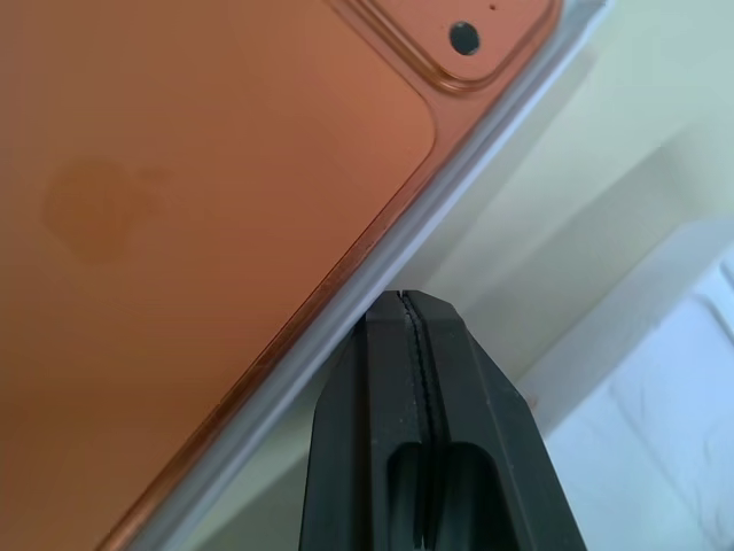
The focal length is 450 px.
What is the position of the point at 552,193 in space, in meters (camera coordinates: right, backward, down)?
(0.047, -0.111, -0.020)

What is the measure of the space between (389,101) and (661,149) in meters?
0.082

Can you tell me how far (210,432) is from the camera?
0.242ft

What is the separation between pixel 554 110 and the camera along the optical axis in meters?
0.111

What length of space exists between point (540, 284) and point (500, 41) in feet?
0.179

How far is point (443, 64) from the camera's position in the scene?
84 mm

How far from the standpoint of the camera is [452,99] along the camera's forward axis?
84 millimetres

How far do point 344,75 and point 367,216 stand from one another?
2.6cm

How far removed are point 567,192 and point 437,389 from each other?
0.236 feet

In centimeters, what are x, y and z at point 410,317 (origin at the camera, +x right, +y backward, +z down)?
(0.8, -7.7, 0.7)

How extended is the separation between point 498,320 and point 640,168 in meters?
0.057

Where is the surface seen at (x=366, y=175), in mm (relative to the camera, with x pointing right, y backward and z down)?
(1, -82, -18)

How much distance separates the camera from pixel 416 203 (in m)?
0.081

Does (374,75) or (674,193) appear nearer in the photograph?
(374,75)

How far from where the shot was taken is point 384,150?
0.270 feet

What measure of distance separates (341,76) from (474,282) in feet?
0.176

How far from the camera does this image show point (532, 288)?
0.108 metres

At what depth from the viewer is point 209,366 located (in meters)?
0.076

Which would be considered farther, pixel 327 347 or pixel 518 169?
pixel 518 169

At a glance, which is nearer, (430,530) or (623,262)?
(430,530)

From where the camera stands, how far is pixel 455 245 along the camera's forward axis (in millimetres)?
104
